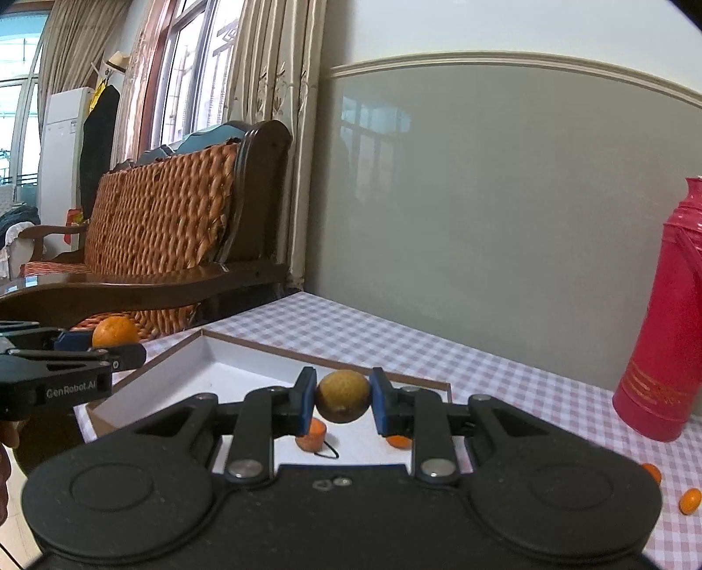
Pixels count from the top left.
What's the depth of pixel (426,37) in this frame?
Roughly 518 millimeters.
Is pixel (141,171) located more distant from the camera compared to pixel (230,79)? Reply YES or NO.
YES
Which sits closer to the camera, pixel (134,150) or pixel (125,247), in this frame?
Pixel (125,247) is closer.
From this vantage point, how far off is pixel (252,40)?
I'd say 662 millimeters.
What distance is there between pixel (252,296) and pixel (141,171)?
Straight line: 819 millimeters.
How far is it from pixel (426,37) over to pixel (252,40)?
About 472 millimeters apart.
